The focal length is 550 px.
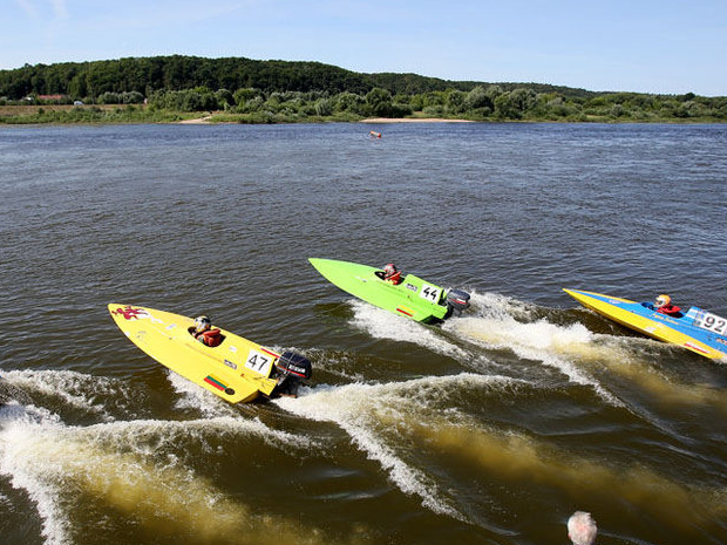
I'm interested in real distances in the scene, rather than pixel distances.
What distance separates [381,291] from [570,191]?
24632 mm

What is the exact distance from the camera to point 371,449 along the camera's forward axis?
10.7 metres

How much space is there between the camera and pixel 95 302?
17.0 metres

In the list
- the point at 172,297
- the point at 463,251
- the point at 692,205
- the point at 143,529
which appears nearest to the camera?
the point at 143,529

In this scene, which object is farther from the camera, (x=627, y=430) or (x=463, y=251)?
(x=463, y=251)

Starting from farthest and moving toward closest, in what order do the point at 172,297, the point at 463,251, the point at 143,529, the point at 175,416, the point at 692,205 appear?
the point at 692,205 > the point at 463,251 > the point at 172,297 > the point at 175,416 > the point at 143,529

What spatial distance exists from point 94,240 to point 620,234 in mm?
24104

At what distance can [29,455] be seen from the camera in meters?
10.1

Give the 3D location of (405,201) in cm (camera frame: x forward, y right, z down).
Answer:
(3326, 239, -424)

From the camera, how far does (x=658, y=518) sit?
9.33 m

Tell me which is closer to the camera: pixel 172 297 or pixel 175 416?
pixel 175 416

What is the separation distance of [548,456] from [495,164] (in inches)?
1664

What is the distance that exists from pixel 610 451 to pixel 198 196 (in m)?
27.6

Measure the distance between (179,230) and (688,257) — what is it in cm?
2201

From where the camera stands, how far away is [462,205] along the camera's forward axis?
107ft

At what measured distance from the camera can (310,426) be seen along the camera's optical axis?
11488mm

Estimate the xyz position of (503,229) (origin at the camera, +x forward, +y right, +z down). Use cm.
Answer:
(2744, 671, -208)

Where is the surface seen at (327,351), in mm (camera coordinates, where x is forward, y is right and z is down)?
(14815, -1002, 2138)

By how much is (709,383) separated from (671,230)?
53.2 feet

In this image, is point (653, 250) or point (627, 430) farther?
point (653, 250)

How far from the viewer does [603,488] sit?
996 centimetres

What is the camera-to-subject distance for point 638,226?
28.6 metres

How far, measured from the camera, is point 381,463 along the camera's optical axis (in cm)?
1036
